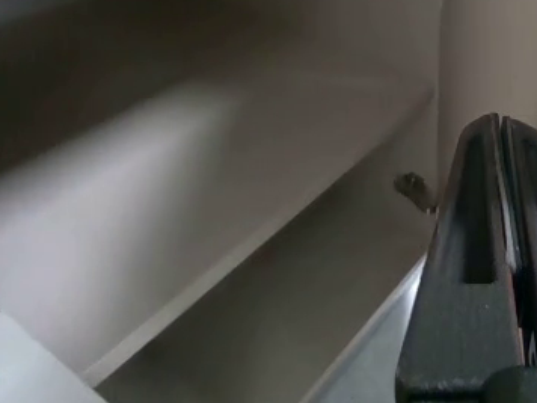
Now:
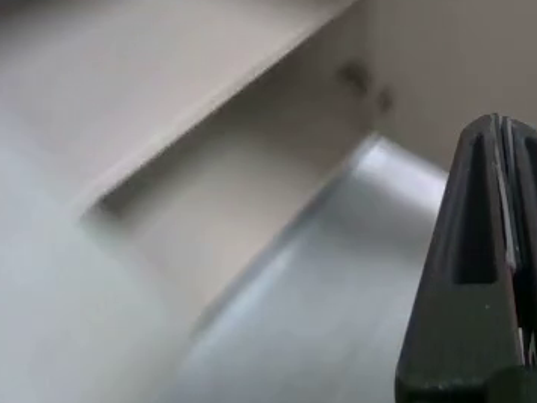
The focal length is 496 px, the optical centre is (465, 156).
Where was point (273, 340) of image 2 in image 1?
out of view
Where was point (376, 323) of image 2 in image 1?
out of view
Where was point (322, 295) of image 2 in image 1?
out of view
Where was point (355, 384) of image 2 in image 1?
out of view
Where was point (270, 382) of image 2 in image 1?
out of view
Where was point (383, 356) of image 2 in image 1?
out of view
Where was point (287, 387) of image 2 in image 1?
out of view
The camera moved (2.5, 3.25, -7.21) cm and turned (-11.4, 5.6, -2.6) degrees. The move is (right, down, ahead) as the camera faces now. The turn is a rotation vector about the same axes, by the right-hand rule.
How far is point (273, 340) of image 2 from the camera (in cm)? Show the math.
In image 1: out of view, so can't triangulate
Estimated depth ≈ 69.6 cm
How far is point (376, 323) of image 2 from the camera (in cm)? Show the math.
In image 1: out of view, so can't triangulate
Estimated depth ≈ 74.3 cm
